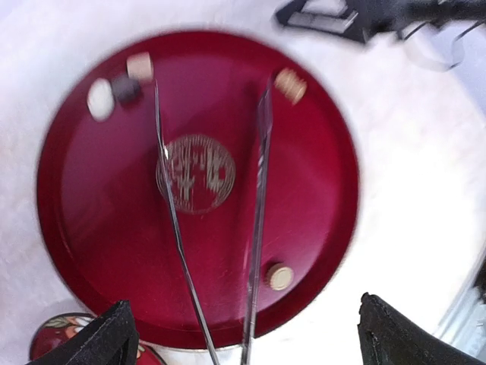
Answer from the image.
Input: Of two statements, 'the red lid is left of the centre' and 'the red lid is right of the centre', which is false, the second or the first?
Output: The second.
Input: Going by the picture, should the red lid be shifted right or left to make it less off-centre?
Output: Right.
